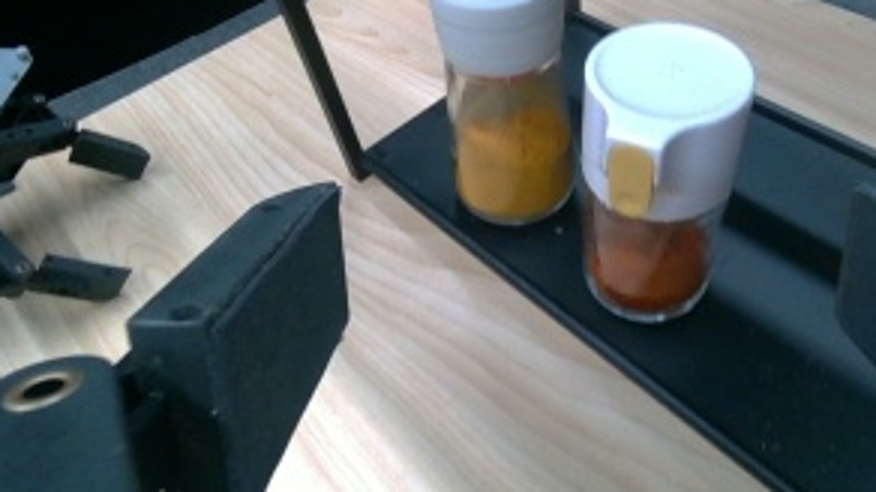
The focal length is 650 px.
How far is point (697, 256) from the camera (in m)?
0.268
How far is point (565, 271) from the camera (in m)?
0.328
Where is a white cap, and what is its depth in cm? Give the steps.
Position in the image: (496, 1)
Edge pixels: (433, 6), (562, 6)
Apparent size = 562 − 433 = 129 px
True size ≈ 5.2 cm
Depth = focal length × true size ÷ apparent size = 650 × 5.2 ÷ 129 = 26.2 cm
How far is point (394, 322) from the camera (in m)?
0.332
